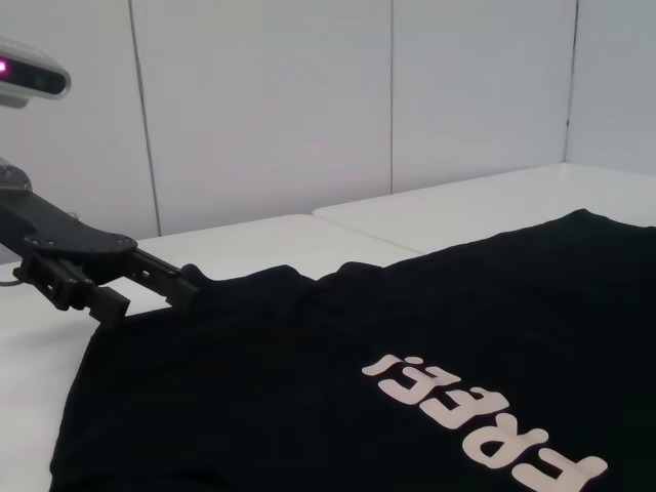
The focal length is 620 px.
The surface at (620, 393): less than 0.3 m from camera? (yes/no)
no
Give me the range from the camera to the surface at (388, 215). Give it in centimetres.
around 90.9 cm
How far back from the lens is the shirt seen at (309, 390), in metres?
around 0.426 m
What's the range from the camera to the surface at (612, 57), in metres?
around 1.101 m
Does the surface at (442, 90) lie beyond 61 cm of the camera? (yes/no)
yes
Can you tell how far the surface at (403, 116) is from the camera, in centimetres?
around 103.4 cm
